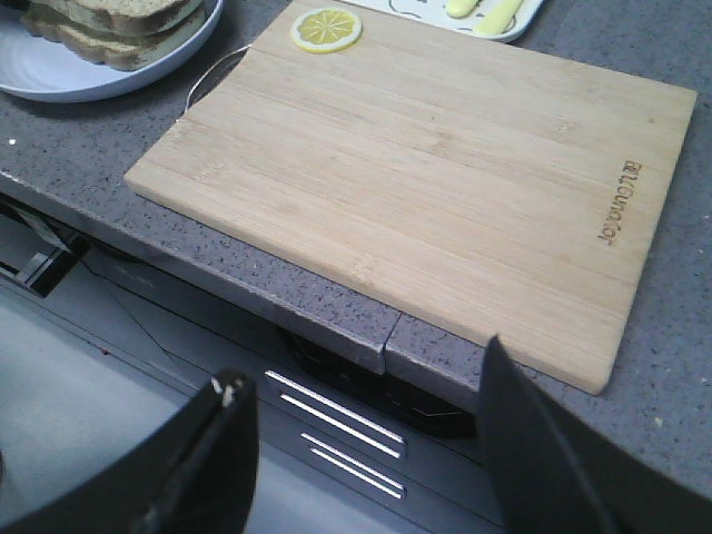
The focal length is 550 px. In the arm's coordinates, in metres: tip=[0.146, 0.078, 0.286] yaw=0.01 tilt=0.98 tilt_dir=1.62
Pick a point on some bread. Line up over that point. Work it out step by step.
Bread: pixel (97, 47)
Going straight down, the gripper lands at: (393, 533)
Gap right in the image ~ -0.221 m
Gap up in the image ~ 0.362 m
Image right, in the arm's axes = (cos(yaw), sin(yaw)) = (cos(0.01), sin(0.01)) = (1.000, 0.010)
Image up, in the arm's axes = (-sin(yaw), cos(yaw)) = (-0.010, 1.000)
Move = gap right * image right + gap up * image up = -0.221 * (1.000, 0.010) + 0.362 * (-0.010, 1.000) = (-0.225, 0.360) m
New position = tip + move = (0.146, 0.078) + (-0.225, 0.360) = (-0.079, 0.438) m
Length of the move = sqrt((-0.225)**2 + 0.360**2) = 0.425 m
Lined up already (within 0.02 m)? 0.425 >= 0.02, so no
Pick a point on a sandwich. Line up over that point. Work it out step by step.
Sandwich: pixel (122, 33)
Going straight down, the gripper lands at: (393, 533)
Gap right in the image ~ -0.192 m
Gap up in the image ~ 0.358 m
Image right, in the arm's axes = (cos(yaw), sin(yaw)) = (cos(0.01), sin(0.01)) = (1.000, 0.010)
Image up, in the arm's axes = (-sin(yaw), cos(yaw)) = (-0.010, 1.000)
Move = gap right * image right + gap up * image up = -0.192 * (1.000, 0.010) + 0.358 * (-0.010, 1.000) = (-0.196, 0.356) m
New position = tip + move = (0.146, 0.078) + (-0.196, 0.356) = (-0.050, 0.434) m
Length of the move = sqrt((-0.196)**2 + 0.356**2) = 0.406 m
Lined up already (within 0.02 m)? 0.406 >= 0.02, so no
